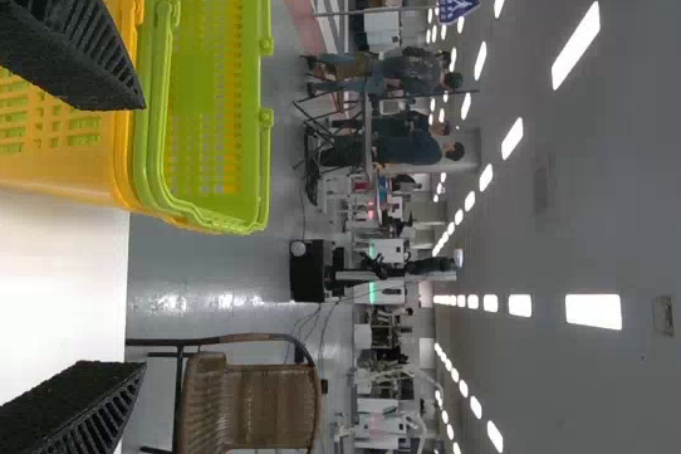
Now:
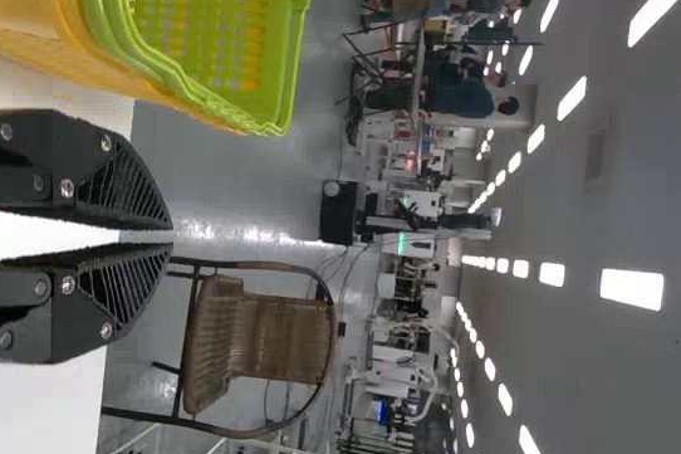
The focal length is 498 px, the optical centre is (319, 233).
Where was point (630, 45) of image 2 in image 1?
[554, 89]
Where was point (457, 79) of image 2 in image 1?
[406, 132]
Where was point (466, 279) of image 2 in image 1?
[440, 320]
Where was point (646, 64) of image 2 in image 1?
[573, 106]
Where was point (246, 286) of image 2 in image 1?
[229, 358]
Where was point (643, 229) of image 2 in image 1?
[595, 254]
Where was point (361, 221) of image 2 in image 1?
[330, 278]
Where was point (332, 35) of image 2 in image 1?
[282, 104]
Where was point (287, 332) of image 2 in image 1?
[272, 399]
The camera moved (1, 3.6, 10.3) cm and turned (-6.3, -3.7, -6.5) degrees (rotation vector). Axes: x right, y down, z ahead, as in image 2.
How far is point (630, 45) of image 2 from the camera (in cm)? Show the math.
Same point in image 1: (554, 89)
Lens distortion: small
With the camera's turn undone = (554, 89) rotated by (6.3, 3.7, 6.5) degrees = (624, 53)
Disparity in y = 53 - 45 = 8 px, too small to triangulate
Depth: about 463.4 cm
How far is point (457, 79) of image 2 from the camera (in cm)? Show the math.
Same point in image 1: (406, 132)
Lens distortion: small
With the camera's turn undone = (406, 132) rotated by (6.3, 3.7, 6.5) degrees = (457, 85)
Disparity in y = 85 - 79 = 6 px, too small to triangulate
Depth: about 565.4 cm
